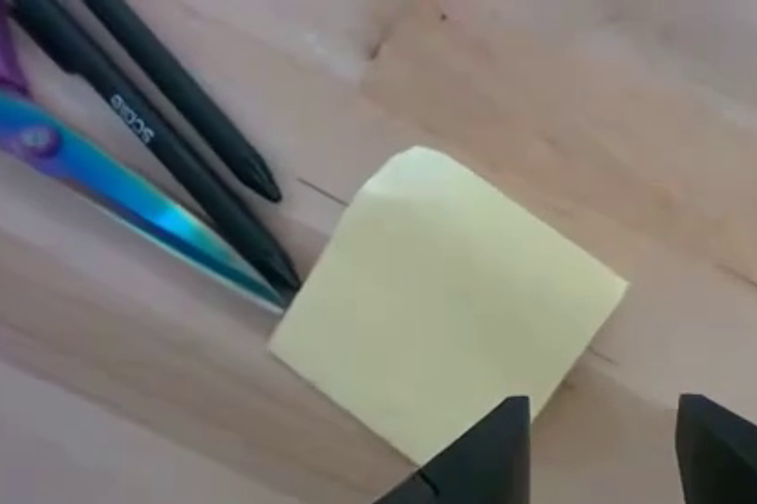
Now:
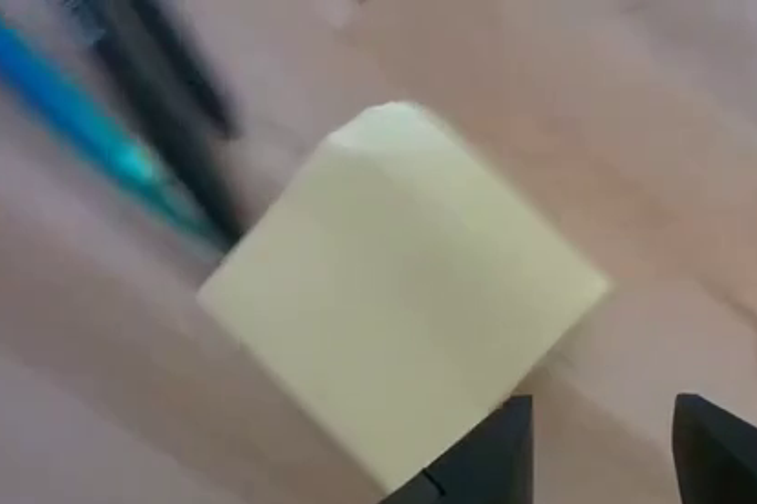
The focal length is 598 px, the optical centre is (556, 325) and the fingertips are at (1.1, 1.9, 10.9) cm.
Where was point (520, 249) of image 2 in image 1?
[544, 263]
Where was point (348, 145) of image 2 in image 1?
[381, 192]
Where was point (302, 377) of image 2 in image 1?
[367, 404]
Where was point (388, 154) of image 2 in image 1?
[417, 196]
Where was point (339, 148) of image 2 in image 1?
[373, 196]
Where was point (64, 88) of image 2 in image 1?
[132, 182]
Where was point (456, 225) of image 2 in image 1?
[485, 250]
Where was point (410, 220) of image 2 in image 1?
[444, 251]
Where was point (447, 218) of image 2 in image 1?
[476, 245]
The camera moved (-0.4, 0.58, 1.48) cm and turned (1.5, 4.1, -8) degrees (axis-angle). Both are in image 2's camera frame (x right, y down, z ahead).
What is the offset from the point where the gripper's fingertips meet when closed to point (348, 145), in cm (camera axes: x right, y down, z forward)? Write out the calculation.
In image 1: (381, 192)
Lens distortion: small
With the camera's turn undone = (381, 192) rotated by (-1.5, -4.1, 8) degrees = (355, 179)
Shift in y = 179 - 145 = 34 px
Pixels from centre = 179 - 325 = -146 px
Depth = (focal length * move down - pixels from centre * move ahead) / shift = (598 * 0.58 - (-146) * 1.48) / 34 = (346.84 - (-216.08)) / 34 = 562.92 / 34 = 16.6 cm
Right of the camera = (x - centre x) * depth / focal length = (348 - 556) * 16.6 / 598 = -5.8 cm
Down from the camera = (y - centre y) * depth / focal length = (145 - 325) * 16.6 / 598 = -5.0 cm
Offset = (right, down, depth) - fingertips = (-5.8, -5.0, 16.6) - (1.1, 1.9, 10.9) = (-6.9, -6.9, 5.7) cm
Between the fingers? no
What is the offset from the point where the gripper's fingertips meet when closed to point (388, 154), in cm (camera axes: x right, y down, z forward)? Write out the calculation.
In image 1: (417, 196)
Lens distortion: small
With the camera's turn undone = (417, 196) rotated by (-1.5, -4.1, 8) degrees = (391, 189)
Shift in y = 189 - 154 = 35 px
Pixels from centre = 189 - 325 = -136 px
Depth = (focal length * move down - pixels from centre * move ahead) / shift = (598 * 0.58 - (-136) * 1.48) / 35 = (346.84 - (-201.28)) / 35 = 548.12 / 35 = 15.7 cm
Right of the camera = (x - centre x) * depth / focal length = (388 - 556) * 15.7 / 598 = -4.4 cm
Down from the camera = (y - centre y) * depth / focal length = (154 - 325) * 15.7 / 598 = -4.5 cm
Offset = (right, down, depth) - fingertips = (-4.4, -4.5, 15.7) - (1.1, 1.9, 10.9) = (-5.5, -6.4, 4.8) cm
Between the fingers? no
